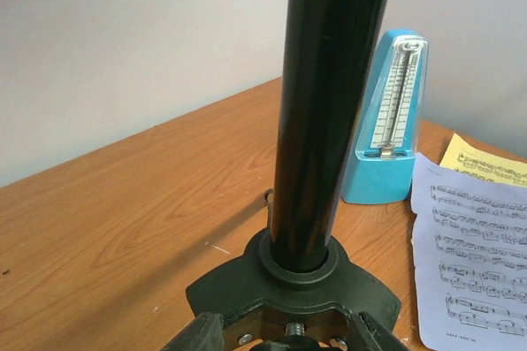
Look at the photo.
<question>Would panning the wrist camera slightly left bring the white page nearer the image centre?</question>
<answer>no</answer>
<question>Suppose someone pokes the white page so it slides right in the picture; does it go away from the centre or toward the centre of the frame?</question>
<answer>away from the centre</answer>
